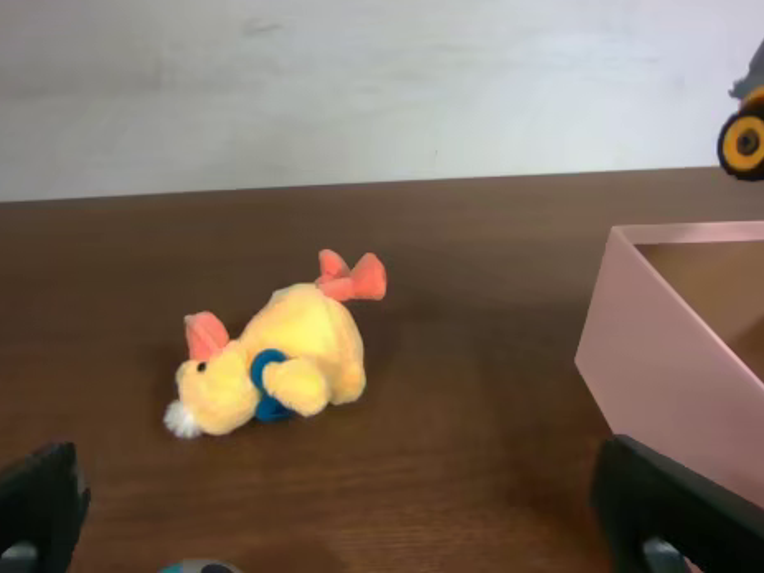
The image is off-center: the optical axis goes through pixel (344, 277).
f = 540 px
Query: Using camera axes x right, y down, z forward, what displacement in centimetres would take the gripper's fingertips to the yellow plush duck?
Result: (-4.2, 2.1, 20.1)
